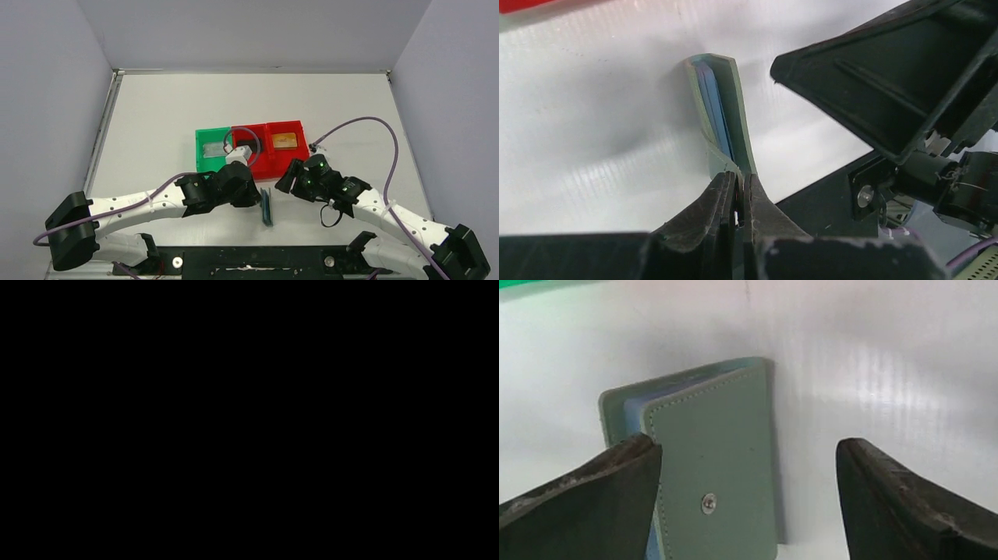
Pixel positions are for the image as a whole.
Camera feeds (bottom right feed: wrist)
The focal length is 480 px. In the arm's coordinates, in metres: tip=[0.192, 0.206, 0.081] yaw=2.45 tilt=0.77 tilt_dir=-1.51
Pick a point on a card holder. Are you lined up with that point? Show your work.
Card holder: pixel (715, 499)
Spot straight below the gripper: (843, 389)
Offset right in the image ~ -0.031 m
Offset up in the image ~ -0.039 m
Image right, in the arm's axes = (cos(yaw), sin(yaw)) = (cos(2.45), sin(2.45)) = (-0.770, 0.638)
Image up, in the arm's axes = (-sin(yaw), cos(yaw)) = (-0.638, -0.770)
Move = offset right * image right + offset up * image up = -0.031 * (-0.770, 0.638) + (-0.039) * (-0.638, -0.770) = (0.049, 0.010) m
Goal = tip + move = (0.192, 0.206) + (0.049, 0.010) = (0.241, 0.216) m
Length of the move = sqrt(0.049**2 + 0.010**2) = 0.050 m
Lined up (within 0.02 m)? 0.050 >= 0.02, so no
